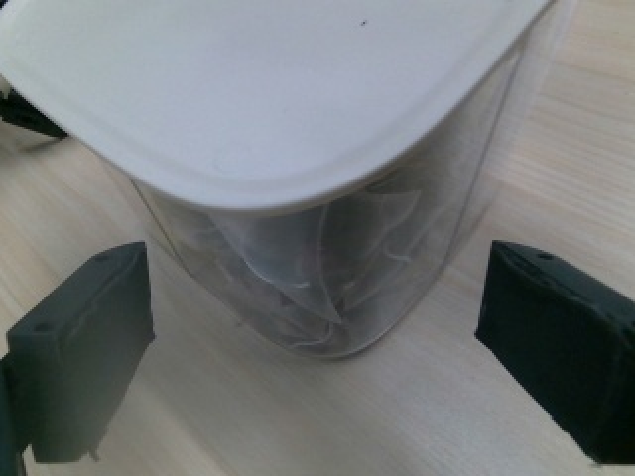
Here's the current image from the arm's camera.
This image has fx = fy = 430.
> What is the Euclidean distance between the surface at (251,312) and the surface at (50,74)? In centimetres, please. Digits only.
10.7
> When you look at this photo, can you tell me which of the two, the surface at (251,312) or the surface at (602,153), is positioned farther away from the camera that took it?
surface at (602,153)
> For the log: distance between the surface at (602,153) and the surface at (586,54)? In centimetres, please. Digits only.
9.3
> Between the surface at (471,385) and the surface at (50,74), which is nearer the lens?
surface at (50,74)
